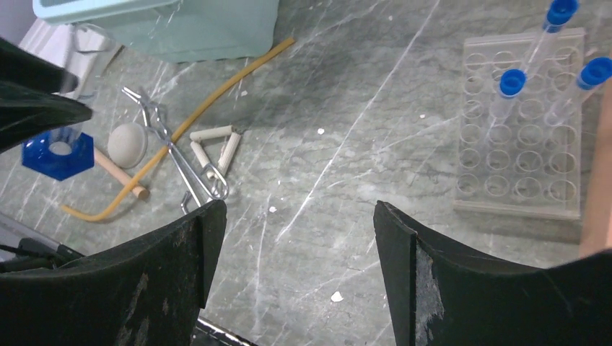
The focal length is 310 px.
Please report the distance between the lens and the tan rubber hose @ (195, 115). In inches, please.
about 15.3 inches
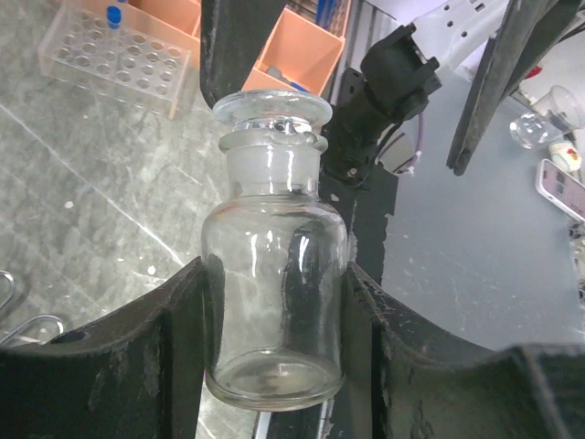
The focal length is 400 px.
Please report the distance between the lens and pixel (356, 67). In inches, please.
about 24.1 inches
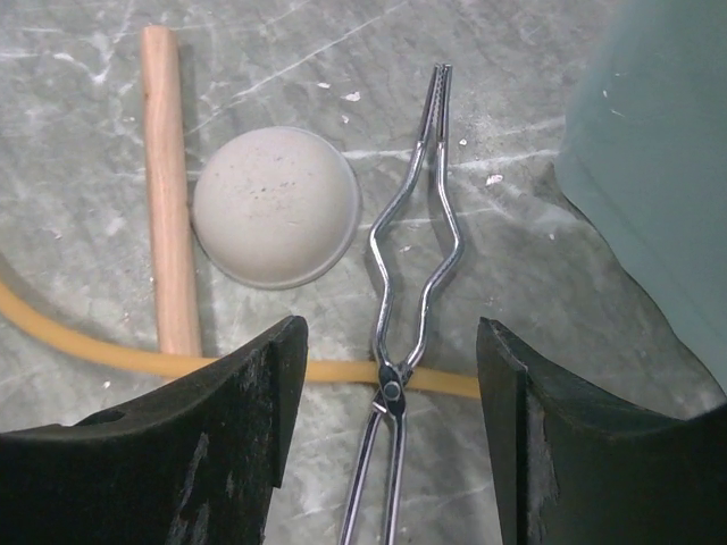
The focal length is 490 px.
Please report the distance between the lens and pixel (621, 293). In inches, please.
about 7.2 inches
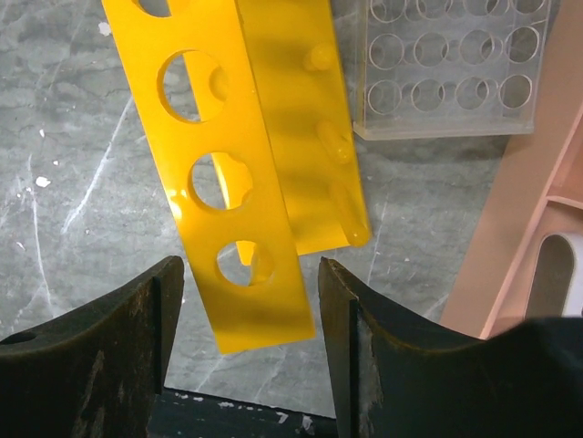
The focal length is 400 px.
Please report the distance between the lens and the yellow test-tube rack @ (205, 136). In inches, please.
about 4.9 inches
